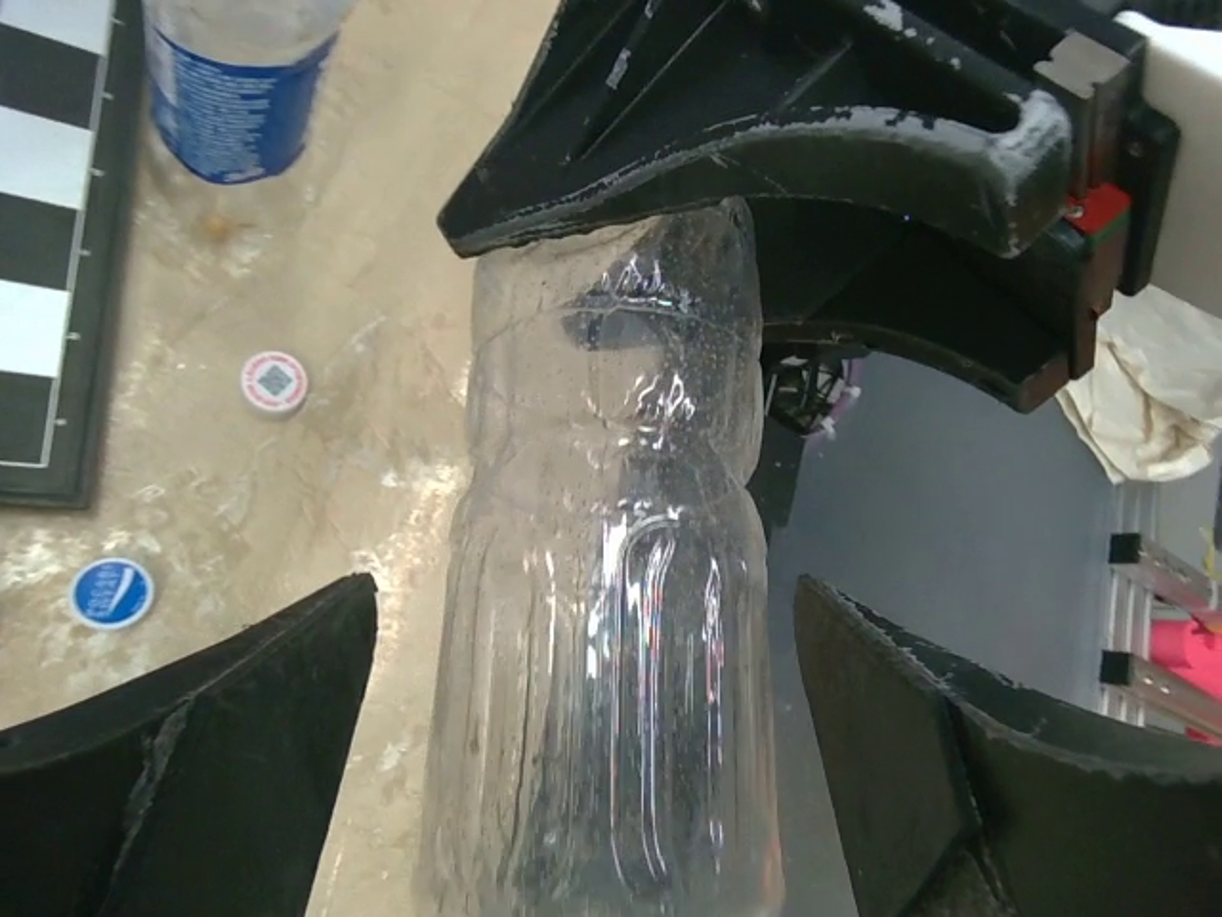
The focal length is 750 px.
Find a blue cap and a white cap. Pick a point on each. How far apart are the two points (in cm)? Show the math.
Blue cap: pixel (111, 591), depth ≈ 29.5 cm
White cap: pixel (273, 377), depth ≈ 34.0 cm
Offset across the image ≈ 10.1 cm
Depth offset = 34.0 − 29.5 = 4.5 cm
Distance = √(offset across the image² + depth offset²) = √(10.1² + 4.5²) = 11.1 cm
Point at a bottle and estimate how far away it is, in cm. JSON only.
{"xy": [600, 784], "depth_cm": 10.7}
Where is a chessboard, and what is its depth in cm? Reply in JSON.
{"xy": [69, 52], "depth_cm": 30.7}
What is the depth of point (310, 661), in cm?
11.5
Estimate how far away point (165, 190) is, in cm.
33.6
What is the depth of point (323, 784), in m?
0.119
